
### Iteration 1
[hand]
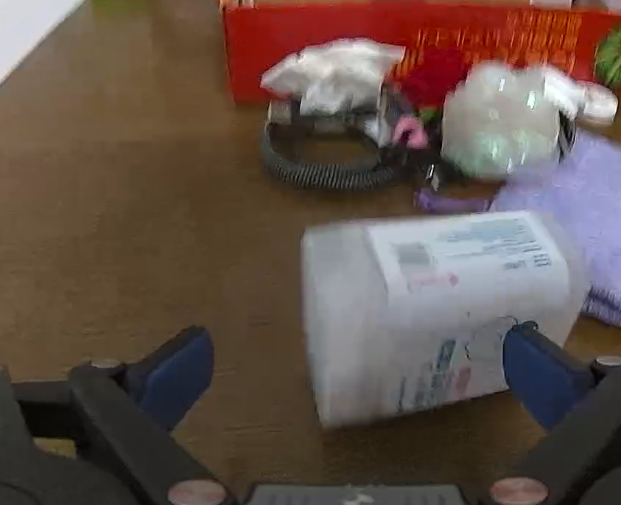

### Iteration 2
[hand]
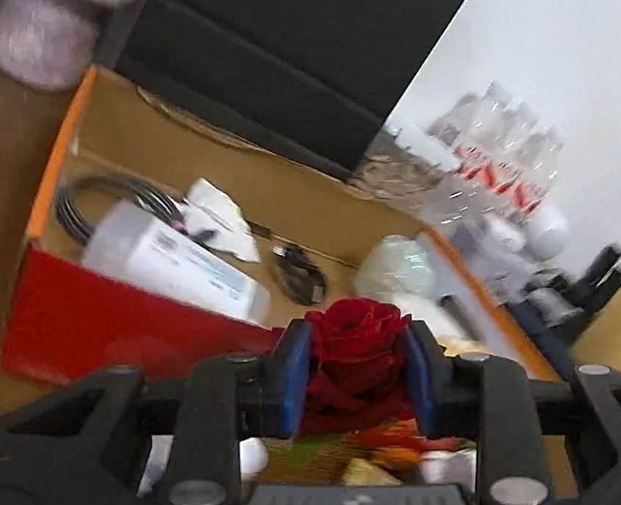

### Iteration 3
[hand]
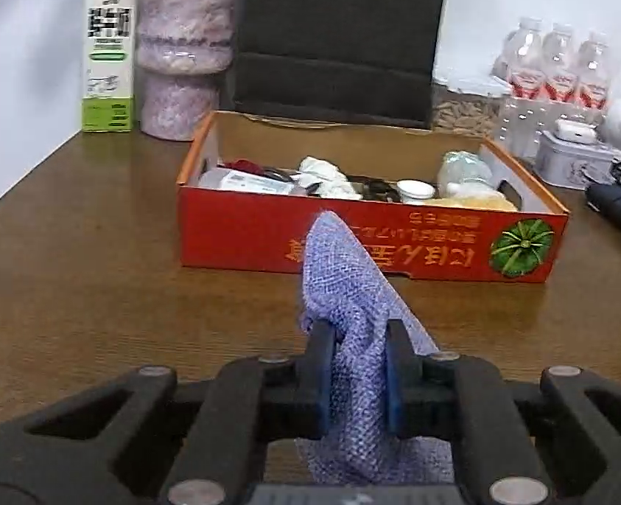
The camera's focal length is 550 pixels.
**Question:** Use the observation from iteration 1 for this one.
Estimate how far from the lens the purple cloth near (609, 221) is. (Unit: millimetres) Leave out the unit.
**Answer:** 249

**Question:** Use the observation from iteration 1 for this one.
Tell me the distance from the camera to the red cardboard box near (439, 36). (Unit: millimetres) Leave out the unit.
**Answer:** 321

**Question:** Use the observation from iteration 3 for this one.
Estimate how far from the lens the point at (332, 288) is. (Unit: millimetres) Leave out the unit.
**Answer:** 144

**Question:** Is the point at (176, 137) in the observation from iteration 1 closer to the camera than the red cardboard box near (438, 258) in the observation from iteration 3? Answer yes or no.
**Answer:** Yes

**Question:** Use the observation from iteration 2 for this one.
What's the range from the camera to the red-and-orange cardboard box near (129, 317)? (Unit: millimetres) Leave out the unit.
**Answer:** 201

